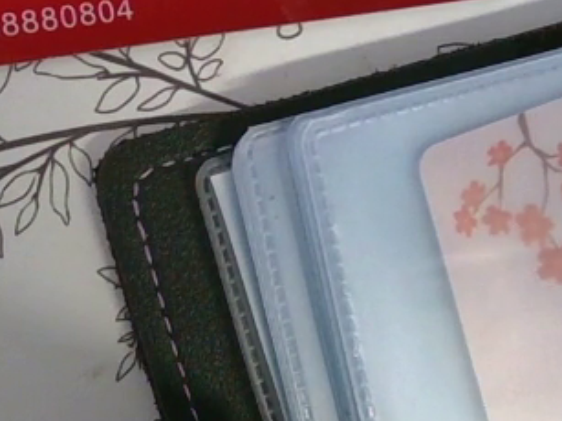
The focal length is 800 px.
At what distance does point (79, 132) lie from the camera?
92 mm

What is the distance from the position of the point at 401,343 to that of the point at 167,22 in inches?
1.86

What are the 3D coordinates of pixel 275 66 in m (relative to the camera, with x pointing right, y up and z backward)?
(-0.001, 0.018, -0.100)

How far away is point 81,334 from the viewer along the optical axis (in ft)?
0.307

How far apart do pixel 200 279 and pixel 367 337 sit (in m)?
0.021

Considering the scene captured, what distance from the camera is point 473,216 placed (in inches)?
3.84

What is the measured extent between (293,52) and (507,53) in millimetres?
31

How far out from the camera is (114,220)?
0.301 ft

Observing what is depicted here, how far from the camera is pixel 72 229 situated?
3.63 inches

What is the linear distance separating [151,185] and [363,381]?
0.034 m

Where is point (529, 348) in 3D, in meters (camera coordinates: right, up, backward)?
(0.030, -0.017, -0.102)

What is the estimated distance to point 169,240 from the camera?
0.092 m

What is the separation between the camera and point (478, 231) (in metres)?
0.098

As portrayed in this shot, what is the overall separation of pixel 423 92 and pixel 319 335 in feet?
0.103

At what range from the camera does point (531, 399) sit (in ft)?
0.336

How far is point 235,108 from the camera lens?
99 mm

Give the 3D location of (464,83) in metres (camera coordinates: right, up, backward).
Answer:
(0.022, 0.015, -0.098)
